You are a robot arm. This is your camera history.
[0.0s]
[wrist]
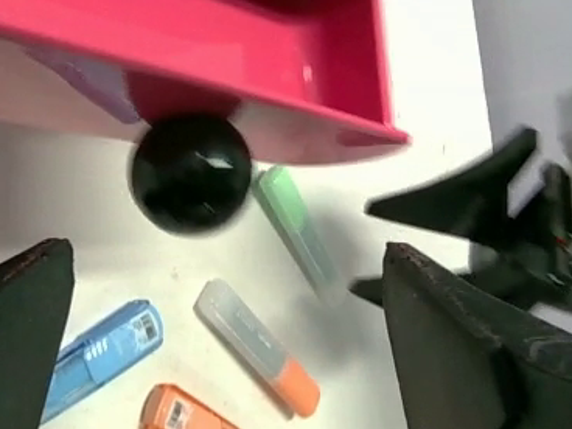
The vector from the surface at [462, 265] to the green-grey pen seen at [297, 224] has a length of 321 mm.
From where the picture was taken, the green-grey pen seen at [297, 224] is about 417 mm away.
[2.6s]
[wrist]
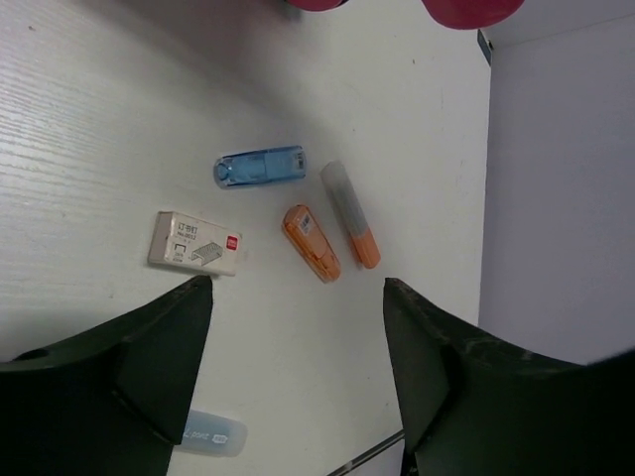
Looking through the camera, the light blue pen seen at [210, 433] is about 249 mm away.
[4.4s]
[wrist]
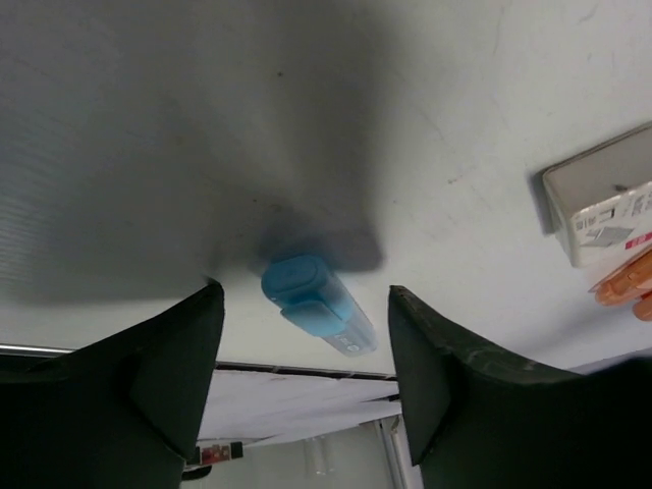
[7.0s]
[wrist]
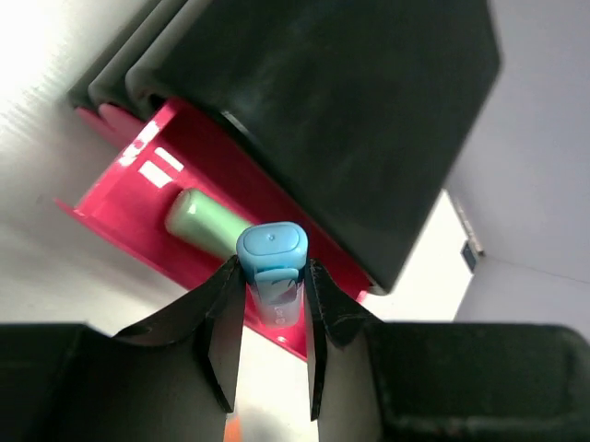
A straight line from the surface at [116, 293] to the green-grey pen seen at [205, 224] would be 171 mm long.
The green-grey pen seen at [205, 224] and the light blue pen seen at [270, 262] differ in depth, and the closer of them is the light blue pen.
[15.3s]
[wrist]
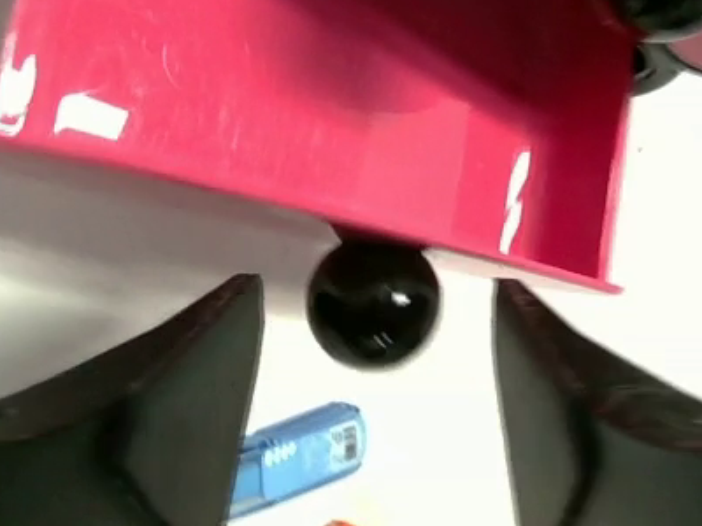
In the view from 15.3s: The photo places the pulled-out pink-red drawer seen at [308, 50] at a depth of 171 mm.
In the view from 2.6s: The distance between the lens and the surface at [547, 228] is 772 mm.
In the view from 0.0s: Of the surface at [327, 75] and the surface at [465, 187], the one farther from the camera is the surface at [465, 187].
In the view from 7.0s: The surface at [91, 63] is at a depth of 252 mm.
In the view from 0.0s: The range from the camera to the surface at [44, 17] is 144 mm.
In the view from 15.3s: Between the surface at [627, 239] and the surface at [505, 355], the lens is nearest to the surface at [505, 355].
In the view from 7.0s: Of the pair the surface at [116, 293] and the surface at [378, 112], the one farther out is the surface at [116, 293].
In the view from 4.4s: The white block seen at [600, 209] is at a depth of 108 mm.
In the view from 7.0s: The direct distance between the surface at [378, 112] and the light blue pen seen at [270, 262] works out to 102 mm.
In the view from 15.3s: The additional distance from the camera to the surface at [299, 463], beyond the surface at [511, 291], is 119 mm.
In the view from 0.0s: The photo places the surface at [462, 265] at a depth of 676 mm.
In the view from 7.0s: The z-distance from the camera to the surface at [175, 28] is 131 mm.
